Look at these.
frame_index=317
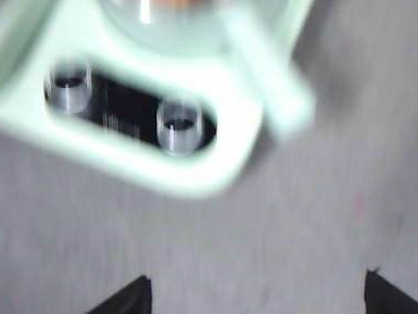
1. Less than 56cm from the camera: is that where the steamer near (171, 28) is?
Yes.
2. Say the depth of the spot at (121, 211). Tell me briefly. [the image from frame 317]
From the lens, the spot at (121, 211) is about 41.8cm away.
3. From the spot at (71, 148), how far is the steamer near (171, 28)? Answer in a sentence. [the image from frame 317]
The distance separating the spot at (71, 148) and the steamer near (171, 28) is roughly 12.8cm.
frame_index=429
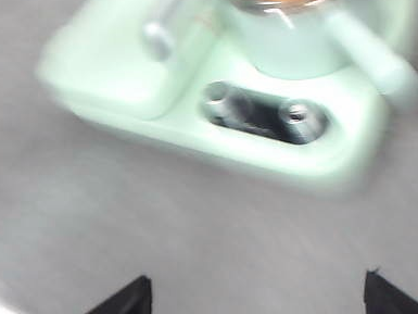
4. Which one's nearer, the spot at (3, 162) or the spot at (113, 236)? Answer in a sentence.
In this photo, of the spot at (3, 162) and the spot at (113, 236), the one closer to the camera is the spot at (113, 236).
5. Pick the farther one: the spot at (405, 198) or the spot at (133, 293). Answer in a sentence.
Of the spot at (405, 198) and the spot at (133, 293), the more remote from the camera is the spot at (405, 198).
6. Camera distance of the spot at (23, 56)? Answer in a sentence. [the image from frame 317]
The distance from the camera to the spot at (23, 56) is 39.1cm.
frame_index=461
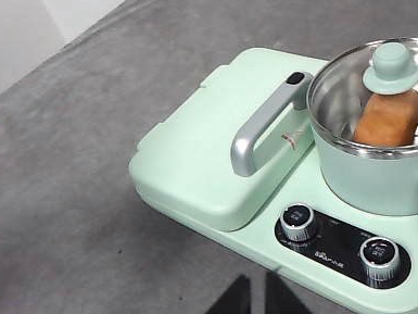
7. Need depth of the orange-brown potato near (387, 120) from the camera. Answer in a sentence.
Along the camera's viewing axis, the orange-brown potato near (387, 120) is 43.1cm out.
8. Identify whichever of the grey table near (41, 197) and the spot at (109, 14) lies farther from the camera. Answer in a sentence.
Between the grey table near (41, 197) and the spot at (109, 14), the object deeper in the scene is the spot at (109, 14).
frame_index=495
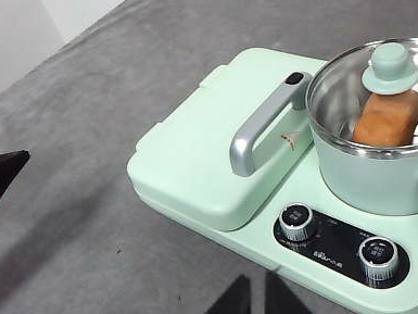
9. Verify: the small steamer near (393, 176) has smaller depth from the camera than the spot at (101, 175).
Yes.
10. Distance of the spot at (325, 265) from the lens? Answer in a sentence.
From the viewpoint of this photo, the spot at (325, 265) is 43.8cm away.
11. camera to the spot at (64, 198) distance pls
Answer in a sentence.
The distance from the camera to the spot at (64, 198) is 70.0cm.
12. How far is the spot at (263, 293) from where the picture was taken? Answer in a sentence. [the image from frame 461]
The photo places the spot at (263, 293) at a depth of 49.8cm.
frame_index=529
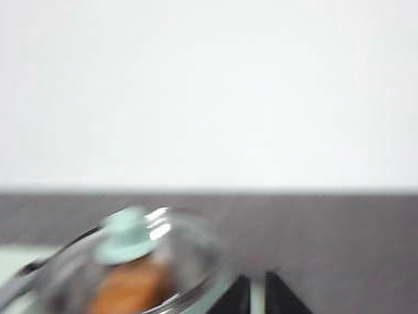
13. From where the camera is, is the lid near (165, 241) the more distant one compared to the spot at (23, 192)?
No.
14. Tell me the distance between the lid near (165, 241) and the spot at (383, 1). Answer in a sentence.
From the lid near (165, 241) to the spot at (383, 1) it is 46.0cm.
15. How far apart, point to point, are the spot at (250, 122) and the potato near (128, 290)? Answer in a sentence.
The real-world distance between the spot at (250, 122) and the potato near (128, 290) is approximately 45.0cm.
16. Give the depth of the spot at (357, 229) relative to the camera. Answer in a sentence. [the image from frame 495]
Seen from the camera, the spot at (357, 229) lies at a depth of 45.4cm.
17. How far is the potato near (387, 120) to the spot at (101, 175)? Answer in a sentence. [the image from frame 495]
In the real scene, the potato near (387, 120) and the spot at (101, 175) are separated by 42.4cm, point to point.
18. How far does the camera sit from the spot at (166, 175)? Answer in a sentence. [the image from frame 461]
In camera coordinates, the spot at (166, 175) has a depth of 54.2cm.
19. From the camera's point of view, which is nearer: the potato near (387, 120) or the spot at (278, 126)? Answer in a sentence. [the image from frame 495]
In the depth comparison of the potato near (387, 120) and the spot at (278, 126), the closer one is the potato near (387, 120).
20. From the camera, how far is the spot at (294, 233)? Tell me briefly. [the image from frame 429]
From the lens, the spot at (294, 233) is about 45.4cm away.
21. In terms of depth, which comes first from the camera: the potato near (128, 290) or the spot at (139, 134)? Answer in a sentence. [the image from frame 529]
In the depth comparison of the potato near (128, 290) and the spot at (139, 134), the closer one is the potato near (128, 290).
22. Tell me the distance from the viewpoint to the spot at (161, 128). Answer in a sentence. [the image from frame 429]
By my estimate, the spot at (161, 128) is 50.8cm from the camera.
